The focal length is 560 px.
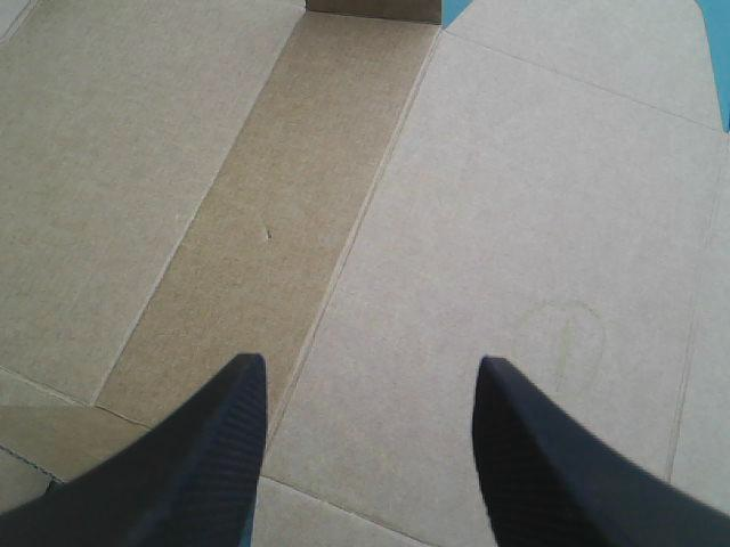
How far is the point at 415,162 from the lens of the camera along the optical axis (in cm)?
33.6

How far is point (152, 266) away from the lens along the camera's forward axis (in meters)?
0.32

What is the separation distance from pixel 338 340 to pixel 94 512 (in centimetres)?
23.3

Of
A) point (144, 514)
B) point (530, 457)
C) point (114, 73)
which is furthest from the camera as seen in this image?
point (114, 73)

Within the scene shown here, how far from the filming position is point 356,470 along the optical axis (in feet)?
0.90

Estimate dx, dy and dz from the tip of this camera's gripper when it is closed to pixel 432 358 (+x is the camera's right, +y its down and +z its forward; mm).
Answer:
(34, 26, 170)

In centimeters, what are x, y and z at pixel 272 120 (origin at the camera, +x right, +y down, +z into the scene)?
(-5.7, -7.9, 35.2)

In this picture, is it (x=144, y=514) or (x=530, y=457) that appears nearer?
(x=144, y=514)

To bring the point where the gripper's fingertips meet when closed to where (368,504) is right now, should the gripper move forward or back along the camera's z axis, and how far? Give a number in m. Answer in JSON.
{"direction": "forward", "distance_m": 0.146}

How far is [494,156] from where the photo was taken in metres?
0.34

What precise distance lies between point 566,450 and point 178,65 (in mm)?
358

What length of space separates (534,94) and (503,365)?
27.8 centimetres

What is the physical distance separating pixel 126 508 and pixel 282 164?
285 mm

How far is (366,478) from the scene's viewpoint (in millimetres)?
272

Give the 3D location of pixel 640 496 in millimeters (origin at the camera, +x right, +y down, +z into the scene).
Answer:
(35, 31, 71)

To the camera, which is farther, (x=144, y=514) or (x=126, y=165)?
(x=126, y=165)

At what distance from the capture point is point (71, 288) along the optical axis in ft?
1.04

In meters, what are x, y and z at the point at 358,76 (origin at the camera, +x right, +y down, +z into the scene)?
(-0.003, -0.109, 0.362)

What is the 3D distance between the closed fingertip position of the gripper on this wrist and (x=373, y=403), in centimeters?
16.9

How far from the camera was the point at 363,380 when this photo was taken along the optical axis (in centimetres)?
28.9

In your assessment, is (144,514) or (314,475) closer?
(144,514)

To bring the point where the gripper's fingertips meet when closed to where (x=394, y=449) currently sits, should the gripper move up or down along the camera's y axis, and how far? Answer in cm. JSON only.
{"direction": "down", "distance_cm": 6.7}

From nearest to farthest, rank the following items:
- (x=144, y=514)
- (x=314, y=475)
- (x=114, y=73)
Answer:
(x=144, y=514) → (x=314, y=475) → (x=114, y=73)

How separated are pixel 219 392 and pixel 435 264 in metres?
0.22

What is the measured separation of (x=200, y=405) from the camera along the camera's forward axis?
95 mm

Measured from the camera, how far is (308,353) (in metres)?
0.29

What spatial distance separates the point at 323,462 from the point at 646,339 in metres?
0.18
